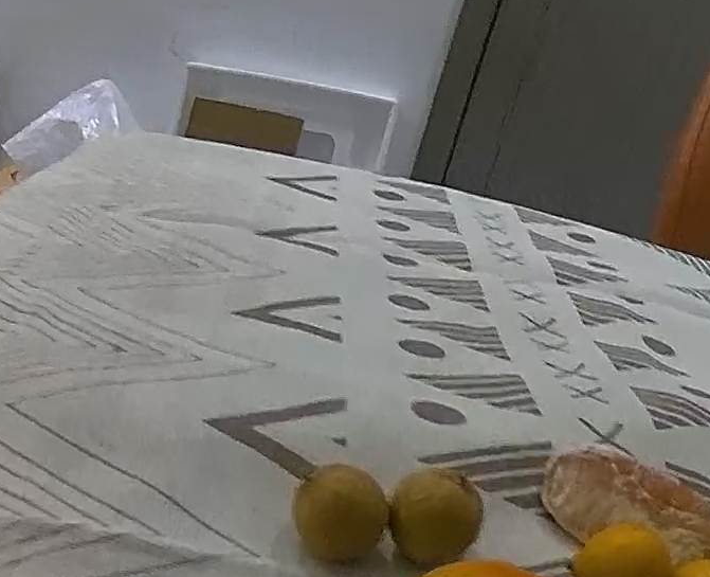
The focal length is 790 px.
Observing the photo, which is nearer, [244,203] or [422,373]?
[422,373]

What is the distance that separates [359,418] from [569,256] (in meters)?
0.247

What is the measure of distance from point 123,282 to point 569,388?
185 mm

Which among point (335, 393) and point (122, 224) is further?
point (122, 224)

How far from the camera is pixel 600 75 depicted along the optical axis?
5.311 ft

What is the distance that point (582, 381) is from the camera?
0.303 meters

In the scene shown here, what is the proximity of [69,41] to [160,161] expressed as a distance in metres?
1.389

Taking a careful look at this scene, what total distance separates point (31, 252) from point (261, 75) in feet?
4.563

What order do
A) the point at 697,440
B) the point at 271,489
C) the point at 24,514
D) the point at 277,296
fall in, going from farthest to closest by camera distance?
1. the point at 277,296
2. the point at 697,440
3. the point at 271,489
4. the point at 24,514

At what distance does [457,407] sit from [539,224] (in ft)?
0.837

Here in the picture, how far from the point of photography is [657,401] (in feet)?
0.978

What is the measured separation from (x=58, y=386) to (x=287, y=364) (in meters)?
0.080

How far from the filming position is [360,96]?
166.2cm

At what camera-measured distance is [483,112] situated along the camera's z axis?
167.4cm

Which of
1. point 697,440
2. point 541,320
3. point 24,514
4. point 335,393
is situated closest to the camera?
point 24,514

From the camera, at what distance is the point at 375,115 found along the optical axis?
167.6 centimetres

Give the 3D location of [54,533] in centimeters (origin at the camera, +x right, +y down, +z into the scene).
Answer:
(-8.0, 5.9, 18.6)

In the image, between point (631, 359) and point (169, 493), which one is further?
point (631, 359)

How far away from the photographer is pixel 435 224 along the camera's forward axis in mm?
449

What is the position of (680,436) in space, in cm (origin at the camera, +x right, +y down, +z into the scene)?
(12.5, 5.5, 28.1)

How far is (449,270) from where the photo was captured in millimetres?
392

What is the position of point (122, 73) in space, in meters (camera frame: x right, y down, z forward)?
(-0.527, -0.492, 1.674)

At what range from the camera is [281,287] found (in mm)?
336
